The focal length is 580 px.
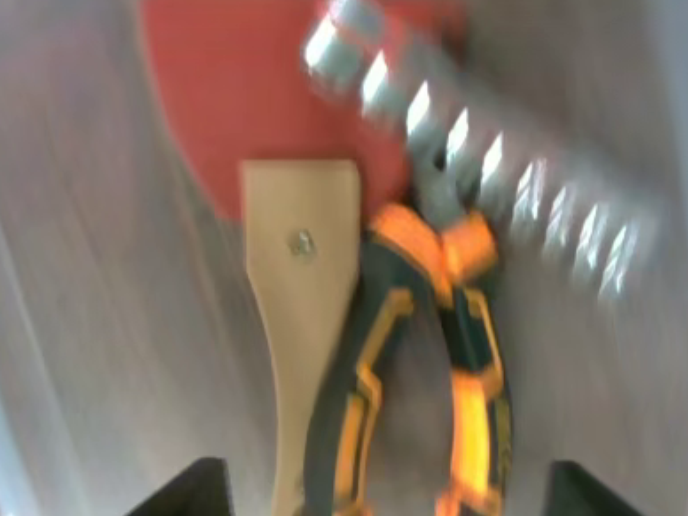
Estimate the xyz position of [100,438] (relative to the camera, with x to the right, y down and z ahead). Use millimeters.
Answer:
(-85, 63, 204)

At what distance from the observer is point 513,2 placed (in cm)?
18.9

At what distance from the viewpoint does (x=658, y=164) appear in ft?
0.63

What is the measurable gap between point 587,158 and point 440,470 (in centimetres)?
12.0

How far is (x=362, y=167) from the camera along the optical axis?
177mm

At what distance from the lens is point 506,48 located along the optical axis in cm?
18.9

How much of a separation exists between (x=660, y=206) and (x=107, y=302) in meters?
0.19

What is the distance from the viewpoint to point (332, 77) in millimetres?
178

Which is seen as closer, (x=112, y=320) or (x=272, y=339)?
(x=272, y=339)

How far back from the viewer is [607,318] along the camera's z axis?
0.643 ft

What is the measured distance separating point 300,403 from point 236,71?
0.343 feet

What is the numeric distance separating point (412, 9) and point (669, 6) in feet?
0.28

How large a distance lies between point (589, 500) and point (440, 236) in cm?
10.7

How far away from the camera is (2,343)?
0.20m

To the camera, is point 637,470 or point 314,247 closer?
point 314,247

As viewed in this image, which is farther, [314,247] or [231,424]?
[231,424]

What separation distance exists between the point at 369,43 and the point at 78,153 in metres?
0.10

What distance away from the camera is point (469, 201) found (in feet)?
0.61

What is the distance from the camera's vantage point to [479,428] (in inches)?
6.82

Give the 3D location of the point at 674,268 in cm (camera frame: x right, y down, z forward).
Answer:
(11.6, 0.4, 19.4)

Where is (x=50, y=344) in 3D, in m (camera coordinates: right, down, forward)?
(-0.100, 0.030, 0.202)
